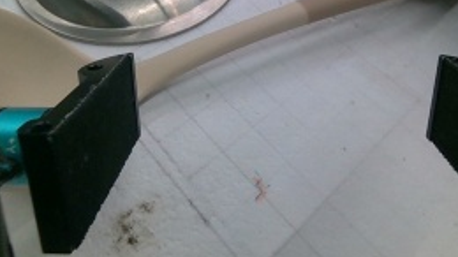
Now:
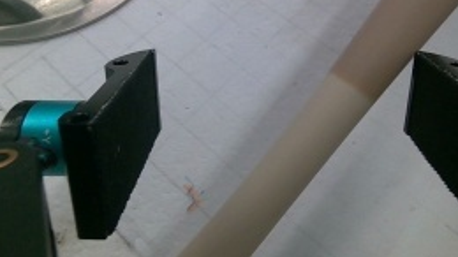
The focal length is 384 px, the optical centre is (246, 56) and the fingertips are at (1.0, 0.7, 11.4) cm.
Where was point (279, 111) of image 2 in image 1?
[337, 125]
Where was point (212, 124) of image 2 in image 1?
[278, 129]
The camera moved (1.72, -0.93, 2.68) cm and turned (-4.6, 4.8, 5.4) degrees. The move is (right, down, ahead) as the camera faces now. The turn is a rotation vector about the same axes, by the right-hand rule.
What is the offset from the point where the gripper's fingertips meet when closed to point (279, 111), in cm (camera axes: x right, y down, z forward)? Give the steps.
Match in image 1: (337, 125)
Lens distortion: small
Corrected for the turn = (337, 125) rotated by (4.6, -4.8, -5.4) degrees = (307, 86)
Parallax in x = 307 - 279 = 28 px
Pixels from centre = 307 - 246 = 61 px
Depth = (focal length * move right - pixels from centre * move ahead) / parallax = (384 * 1.72 - 61 * 2.68) / 28 = (660.48 - 163.48) / 28 = 497 / 28 = 17.8 cm
Right of the camera = (x - centre x) * depth / focal length = (279 - 246) * 17.8 / 384 = 1.5 cm
Down from the camera = (y - centre y) * depth / focal length = (111 - 56) * 17.8 / 384 = 2.5 cm
Offset = (right, down, depth) - fingertips = (1.5, 2.5, 17.8) - (1.0, 0.7, 11.4) = (0.5, 1.8, 6.4) cm
Would closing now pinch that exact spot? no
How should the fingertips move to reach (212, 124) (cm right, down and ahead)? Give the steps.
Match in image 1: (278, 129)
Lens distortion: small
Corrected for the turn = (278, 129) rotated by (4.6, -4.8, -5.4) degrees = (251, 96)
Parallax in x = 251 - 212 = 39 px
Pixels from centre = 251 - 246 = 5 px
Depth = (focal length * move right - pixels from centre * move ahead) / parallax = (384 * 1.72 - 5 * 2.68) / 39 = (660.48 - 13.4) / 39 = 647.08 / 39 = 16.6 cm
Right of the camera = (x - centre x) * depth / focal length = (212 - 246) * 16.6 / 384 = -1.5 cm
Down from the camera = (y - centre y) * depth / focal length = (124 - 56) * 16.6 / 384 = 2.9 cm
Offset = (right, down, depth) - fingertips = (-1.5, 2.9, 16.6) - (1.0, 0.7, 11.4) = (-2.5, 2.2, 5.2) cm
Would closing now pinch that exact spot? no
